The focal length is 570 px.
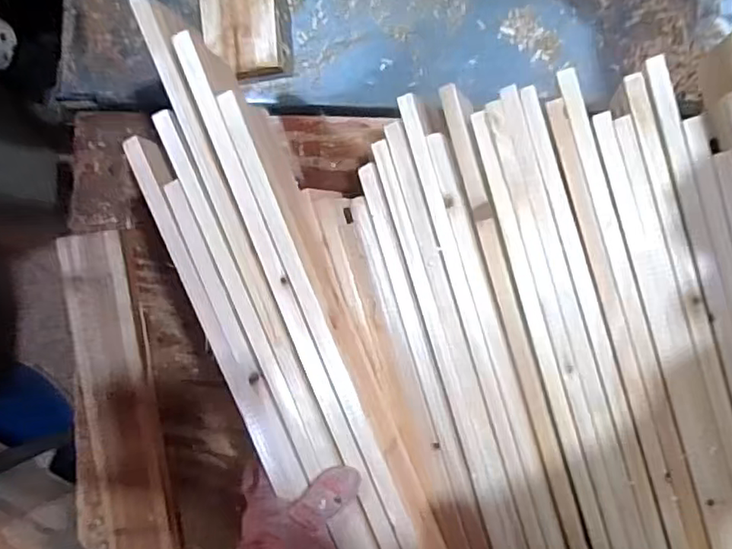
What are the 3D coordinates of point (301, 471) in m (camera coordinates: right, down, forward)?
(-0.049, 0.157, 0.447)

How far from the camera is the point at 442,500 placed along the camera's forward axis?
1.635ft

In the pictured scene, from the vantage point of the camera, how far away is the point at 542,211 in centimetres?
47.9

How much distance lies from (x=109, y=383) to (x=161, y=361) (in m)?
0.059

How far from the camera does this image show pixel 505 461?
1.590 feet

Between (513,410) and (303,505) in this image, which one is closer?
(303,505)

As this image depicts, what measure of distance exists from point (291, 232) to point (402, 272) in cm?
10.9

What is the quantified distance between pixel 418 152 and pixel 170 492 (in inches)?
18.00

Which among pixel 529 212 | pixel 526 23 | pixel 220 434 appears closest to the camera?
pixel 529 212

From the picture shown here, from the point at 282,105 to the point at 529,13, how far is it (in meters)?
0.261

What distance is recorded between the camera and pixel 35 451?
927 millimetres

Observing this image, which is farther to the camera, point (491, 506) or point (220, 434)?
point (220, 434)

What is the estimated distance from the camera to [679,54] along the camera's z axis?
0.536 meters

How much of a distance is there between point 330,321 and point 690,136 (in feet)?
1.061

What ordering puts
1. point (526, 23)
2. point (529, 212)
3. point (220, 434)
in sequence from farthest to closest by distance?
point (220, 434), point (526, 23), point (529, 212)

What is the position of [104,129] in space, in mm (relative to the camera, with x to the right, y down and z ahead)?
(-280, -154, 672)

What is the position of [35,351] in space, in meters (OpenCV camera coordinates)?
(-0.789, 0.194, 1.450)

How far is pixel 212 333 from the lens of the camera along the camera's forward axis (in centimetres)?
46.7

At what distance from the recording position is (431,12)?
599mm

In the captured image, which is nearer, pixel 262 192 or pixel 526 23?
pixel 262 192

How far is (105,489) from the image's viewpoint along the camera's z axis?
0.652m

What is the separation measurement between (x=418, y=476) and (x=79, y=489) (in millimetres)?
418

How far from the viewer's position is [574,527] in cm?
46.7
